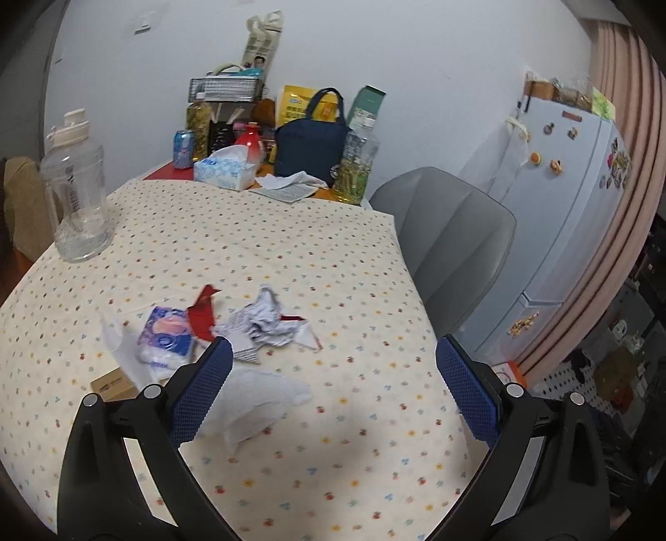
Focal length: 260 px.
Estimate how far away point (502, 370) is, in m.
1.11
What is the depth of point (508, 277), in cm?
96.3
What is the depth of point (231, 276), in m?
0.33
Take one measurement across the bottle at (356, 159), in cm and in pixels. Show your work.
Actual size ≈ 7.8 cm
Endpoints: (342, 156), (372, 164)
Size in pixels = √((372 - 342)² + (164 - 156)²) = 31 px
